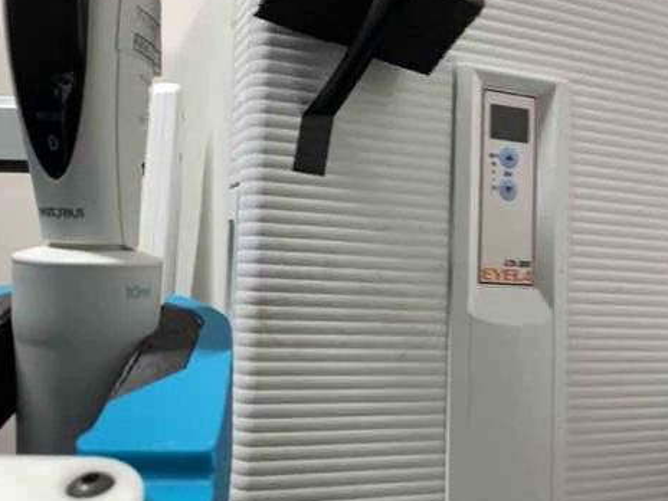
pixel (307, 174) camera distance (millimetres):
346
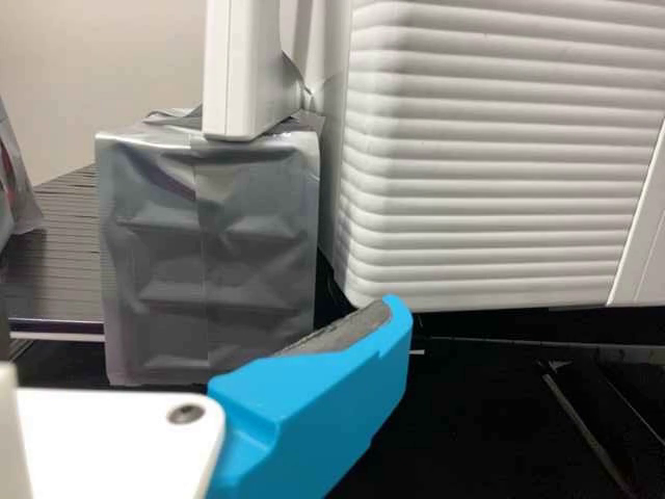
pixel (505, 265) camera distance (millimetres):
202
